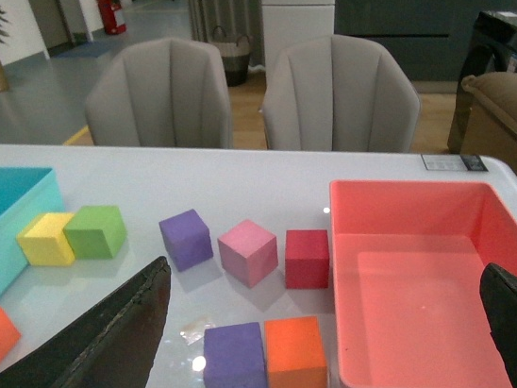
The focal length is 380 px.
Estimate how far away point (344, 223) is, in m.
0.62
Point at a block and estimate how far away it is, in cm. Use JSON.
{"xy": [297, 366], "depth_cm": 37.5}
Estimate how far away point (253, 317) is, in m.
0.50
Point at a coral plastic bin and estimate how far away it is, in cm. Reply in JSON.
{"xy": [414, 244], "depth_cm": 60.9}
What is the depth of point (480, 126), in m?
1.61
